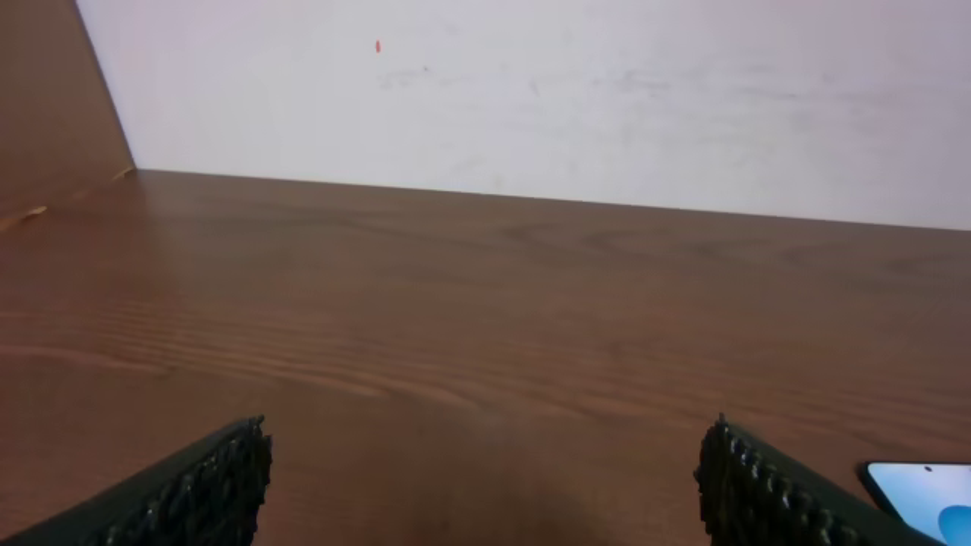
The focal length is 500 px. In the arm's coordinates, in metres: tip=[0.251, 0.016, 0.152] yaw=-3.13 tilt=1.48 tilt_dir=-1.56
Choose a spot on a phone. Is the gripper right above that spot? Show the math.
Phone: at (918, 490)
Spot straight below the gripper: below the picture
Gap right in the picture ≈ 0.240 m
Gap up in the picture ≈ 0.104 m
Picture right, in the arm's axes = (cos(yaw), sin(yaw)) = (cos(-3.13), sin(-3.13)) = (-1.000, -0.012)
Picture up, in the arm's axes = (-sin(yaw), cos(yaw)) = (0.012, -1.000)
Move = gap right · picture right + gap up · picture up = 0.240 · (-1.000, -0.012) + 0.104 · (0.012, -1.000) = (-0.239, -0.107) m
New position = tip + move = (0.251, 0.016) + (-0.239, -0.107) = (0.012, -0.091) m
Distance to move = √((-0.239)² + (-0.107)²) = 0.262 m
Lined up (within 0.02 m)? 0.262 ≥ 0.02, so no
